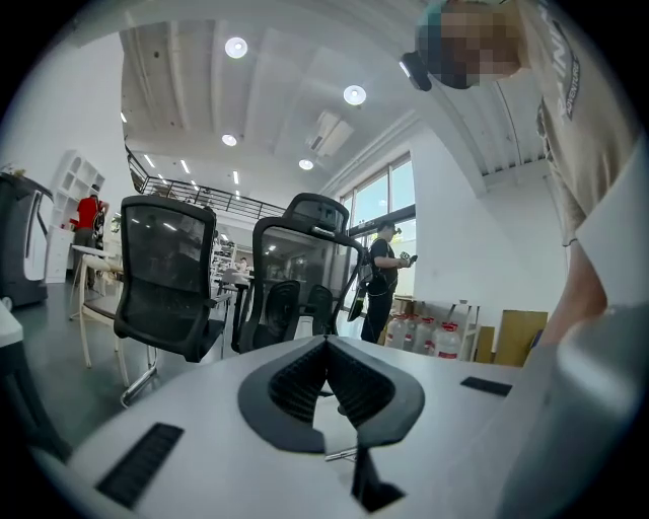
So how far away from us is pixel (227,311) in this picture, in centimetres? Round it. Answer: ~84 centimetres
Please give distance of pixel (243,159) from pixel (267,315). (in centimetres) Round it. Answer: ~608 centimetres
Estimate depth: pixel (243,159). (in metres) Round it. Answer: ~4.49 metres
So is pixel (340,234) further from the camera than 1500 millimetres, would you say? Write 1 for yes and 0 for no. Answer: 0
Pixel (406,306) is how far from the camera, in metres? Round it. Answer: ~2.18 metres
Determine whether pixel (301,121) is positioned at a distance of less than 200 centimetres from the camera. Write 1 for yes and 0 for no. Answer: 0
